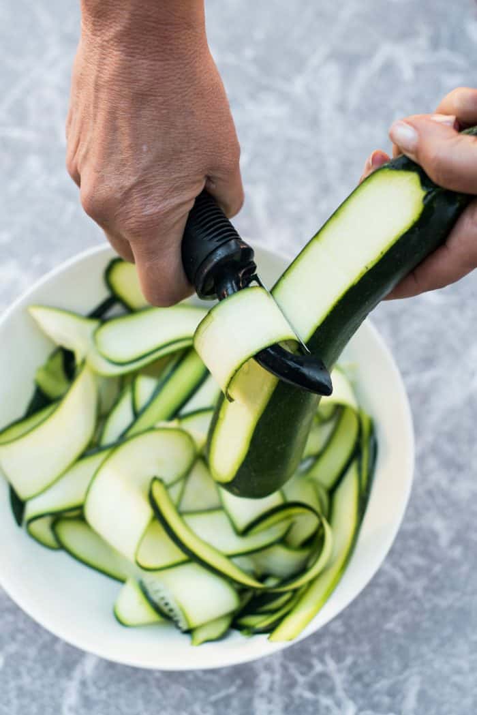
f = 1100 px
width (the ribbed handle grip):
3.3 cm
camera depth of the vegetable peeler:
54.1 cm
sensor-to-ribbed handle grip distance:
54.0 cm
